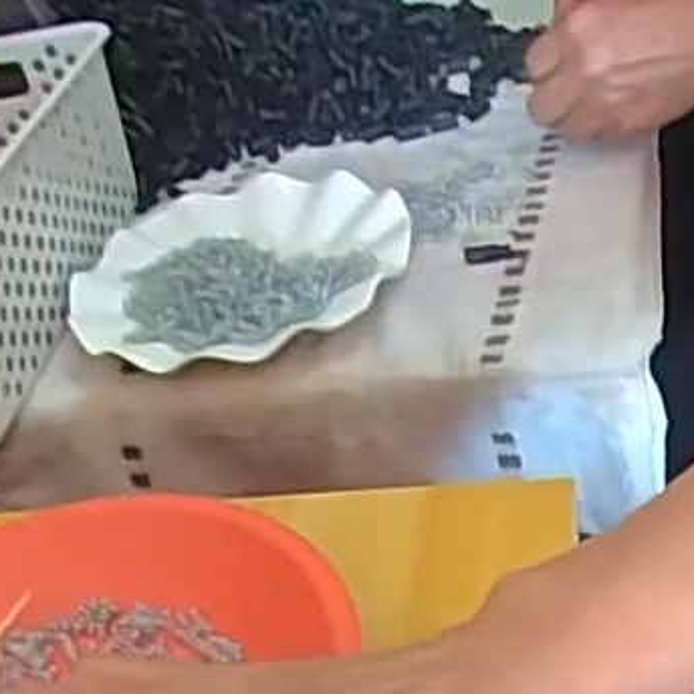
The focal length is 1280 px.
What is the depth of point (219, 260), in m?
0.690
